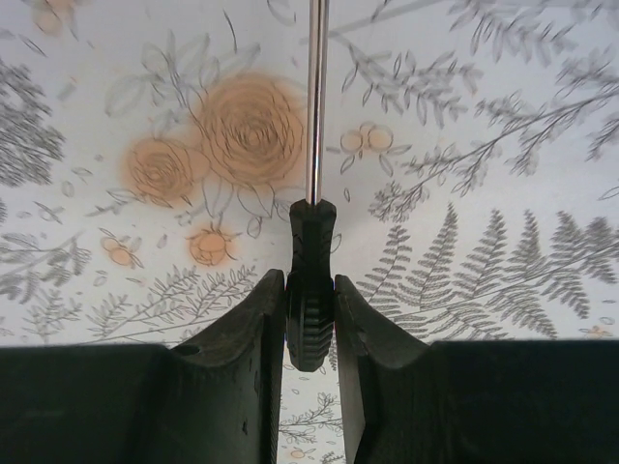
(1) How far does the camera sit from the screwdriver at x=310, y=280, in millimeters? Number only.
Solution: 131
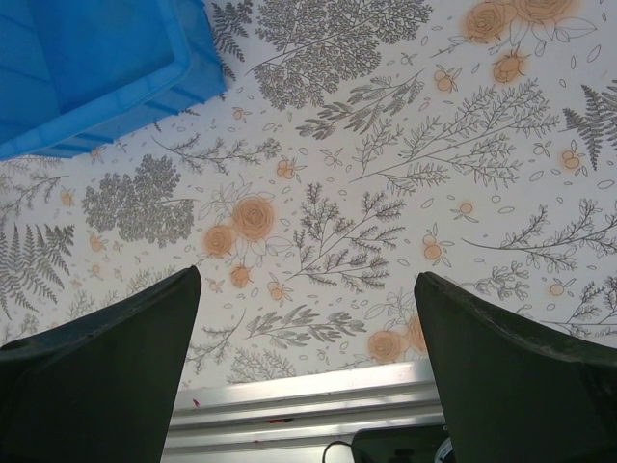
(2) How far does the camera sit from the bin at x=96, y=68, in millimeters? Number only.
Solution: 366
